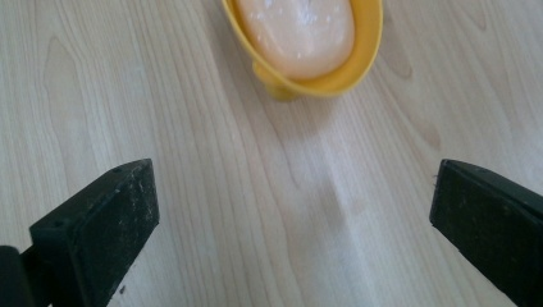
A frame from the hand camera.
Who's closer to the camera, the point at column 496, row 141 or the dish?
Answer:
The dish.
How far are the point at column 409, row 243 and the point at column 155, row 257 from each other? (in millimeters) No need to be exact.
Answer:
154 millimetres.
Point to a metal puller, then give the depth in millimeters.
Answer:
Not visible.
